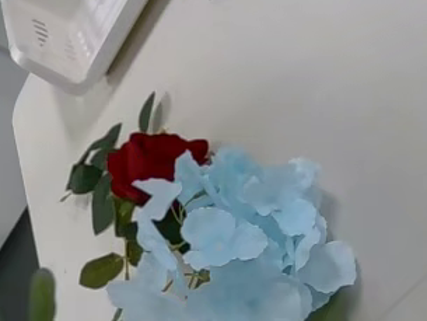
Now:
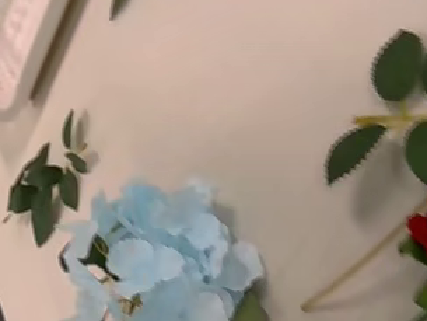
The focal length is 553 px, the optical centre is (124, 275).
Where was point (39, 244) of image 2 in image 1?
[97, 231]
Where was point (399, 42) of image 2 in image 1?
out of view
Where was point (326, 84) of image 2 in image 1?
out of view
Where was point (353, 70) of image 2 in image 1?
out of view
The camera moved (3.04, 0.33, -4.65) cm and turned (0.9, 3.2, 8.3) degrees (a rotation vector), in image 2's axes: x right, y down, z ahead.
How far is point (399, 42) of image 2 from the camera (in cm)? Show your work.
Same point in image 1: out of view, so can't triangulate
Depth ≈ 30.5 cm
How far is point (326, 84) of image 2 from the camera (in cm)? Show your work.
Same point in image 1: out of view, so can't triangulate
Depth ≈ 34.9 cm
